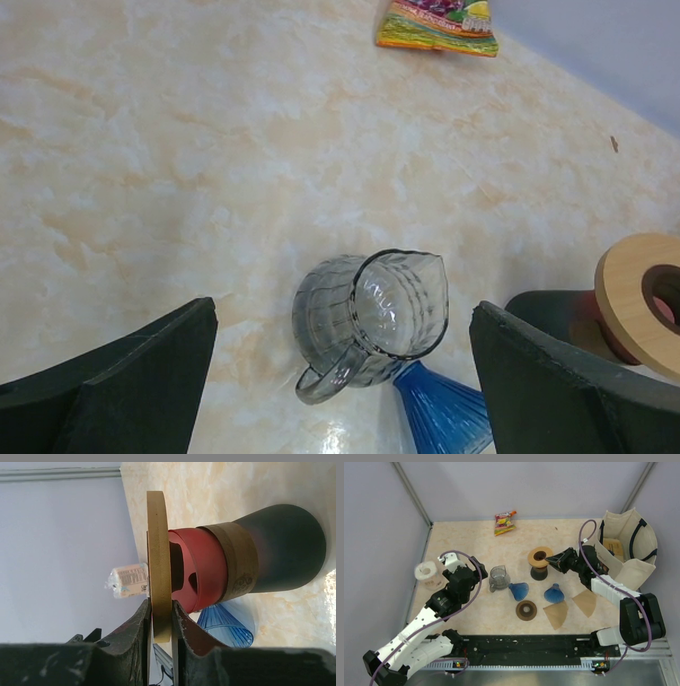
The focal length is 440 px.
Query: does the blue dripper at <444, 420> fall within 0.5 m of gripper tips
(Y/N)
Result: Y
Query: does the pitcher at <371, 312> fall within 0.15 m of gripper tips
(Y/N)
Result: N
